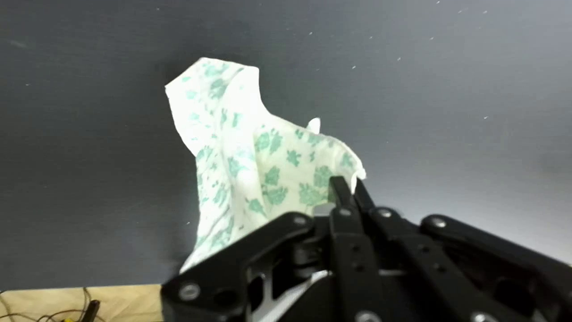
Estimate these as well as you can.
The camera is thirty-two centimetres above the work surface.
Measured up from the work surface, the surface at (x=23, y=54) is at zero centimetres.
